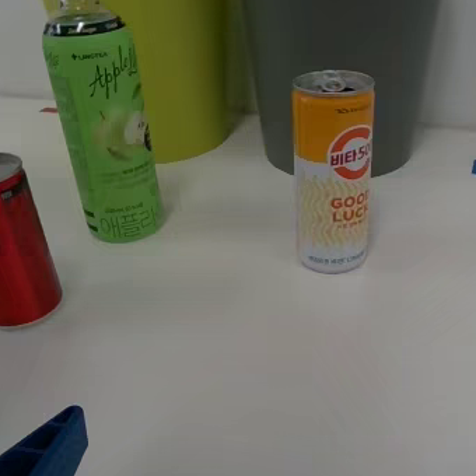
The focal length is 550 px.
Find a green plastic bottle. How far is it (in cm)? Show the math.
Pixel: (93, 67)
Endpoints: (57, 107), (140, 86)
Apparent size = √((140 − 57)² + (107 − 86)²) = 86 px
Real size ≈ 6.1 cm
Distance from the camera = focal length × real size / apparent size = 550 × 6.1 / 86 = 39.0 cm
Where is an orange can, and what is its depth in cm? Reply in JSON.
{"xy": [332, 121], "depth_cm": 33.8}
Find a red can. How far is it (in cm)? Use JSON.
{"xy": [2, 245], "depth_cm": 32.8}
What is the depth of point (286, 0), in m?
0.446
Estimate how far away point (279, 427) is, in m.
0.288
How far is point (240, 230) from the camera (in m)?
0.462
